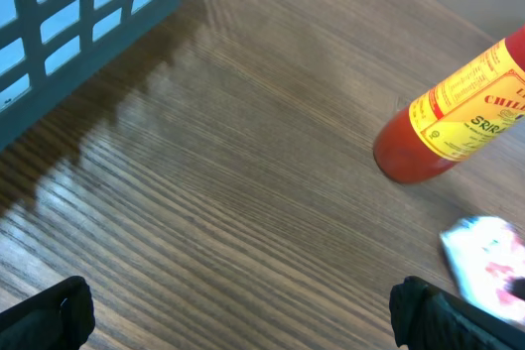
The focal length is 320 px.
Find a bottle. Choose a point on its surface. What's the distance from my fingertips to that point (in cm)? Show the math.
Where the fingertips would meet: pixel (244, 293), depth: about 9.5 cm
Bottle: pixel (469, 94), depth: about 21.0 cm
Forward = object depth - fingertip depth = 21.0 - 9.5 = 11.5 cm
Right of the fingertips: about 14.7 cm
Down from the fingertips: about -9.0 cm
Straight-line distance = sqrt(forward^2 + right^2 + down^2) = sqrt(11.5^2 + 14.7^2 + (-9.0)^2) = 20.7 cm
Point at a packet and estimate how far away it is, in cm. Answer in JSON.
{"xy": [494, 255], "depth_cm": 24.1}
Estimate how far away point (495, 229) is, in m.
0.253
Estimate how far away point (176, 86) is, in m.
0.253
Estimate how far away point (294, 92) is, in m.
0.295
